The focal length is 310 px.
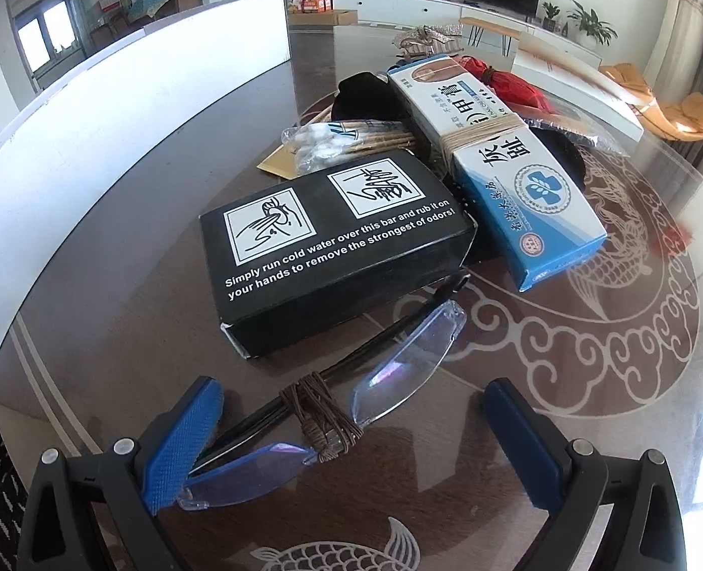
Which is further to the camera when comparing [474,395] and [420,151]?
[420,151]

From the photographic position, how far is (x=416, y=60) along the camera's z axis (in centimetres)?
26.7

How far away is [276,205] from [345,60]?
0.308 meters

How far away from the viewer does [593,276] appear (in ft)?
0.465

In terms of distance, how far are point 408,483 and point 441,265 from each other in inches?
3.51

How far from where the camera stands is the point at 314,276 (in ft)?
0.336

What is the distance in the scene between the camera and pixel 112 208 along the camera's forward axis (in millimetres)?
182

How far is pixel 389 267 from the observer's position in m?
0.110

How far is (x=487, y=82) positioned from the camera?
0.742 ft

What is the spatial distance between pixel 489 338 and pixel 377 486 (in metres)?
0.078

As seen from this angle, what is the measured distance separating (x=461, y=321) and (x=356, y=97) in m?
0.142

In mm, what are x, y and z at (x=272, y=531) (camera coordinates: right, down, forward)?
(-30, 92, 87)

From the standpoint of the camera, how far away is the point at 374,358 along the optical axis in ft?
0.406

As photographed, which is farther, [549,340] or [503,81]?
[503,81]

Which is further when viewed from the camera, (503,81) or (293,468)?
(503,81)

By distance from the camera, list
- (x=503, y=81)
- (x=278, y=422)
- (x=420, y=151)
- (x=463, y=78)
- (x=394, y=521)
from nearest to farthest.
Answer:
(x=394, y=521)
(x=278, y=422)
(x=463, y=78)
(x=420, y=151)
(x=503, y=81)

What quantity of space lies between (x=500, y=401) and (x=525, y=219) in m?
0.066

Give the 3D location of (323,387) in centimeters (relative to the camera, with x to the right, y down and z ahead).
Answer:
(-1.0, 3.8, 11.0)

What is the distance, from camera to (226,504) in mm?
90

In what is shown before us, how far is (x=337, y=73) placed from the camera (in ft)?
0.914

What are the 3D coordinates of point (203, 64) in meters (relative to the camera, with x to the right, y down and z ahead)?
(-0.141, -0.212, 0.214)

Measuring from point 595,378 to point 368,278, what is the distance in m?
0.123

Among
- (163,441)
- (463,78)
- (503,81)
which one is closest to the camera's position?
(163,441)
